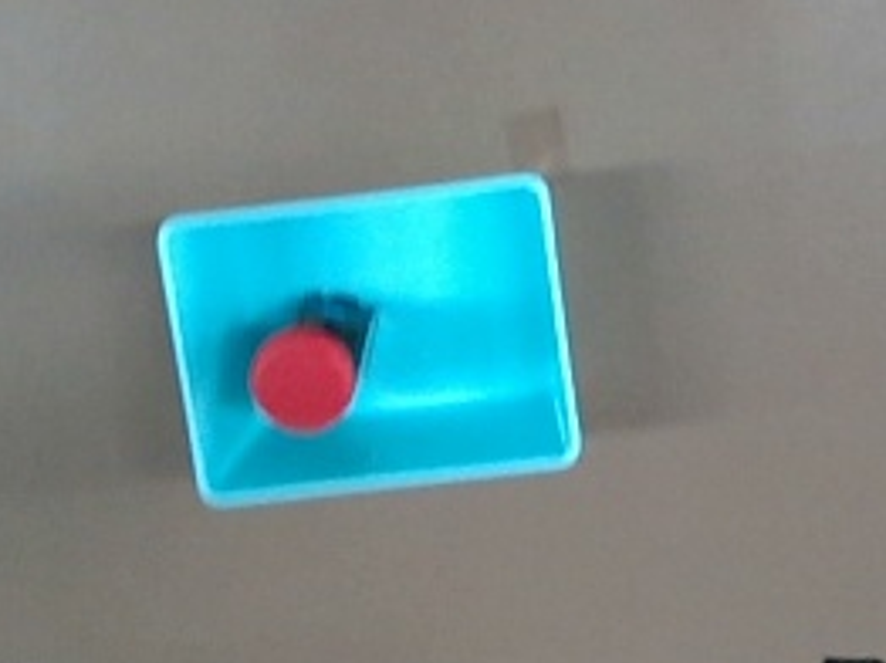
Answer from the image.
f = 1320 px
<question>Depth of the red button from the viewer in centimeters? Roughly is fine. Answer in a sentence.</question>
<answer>Relative to the camera, the red button sits at a depth of 48 cm.</answer>
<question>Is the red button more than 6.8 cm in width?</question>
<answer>No</answer>
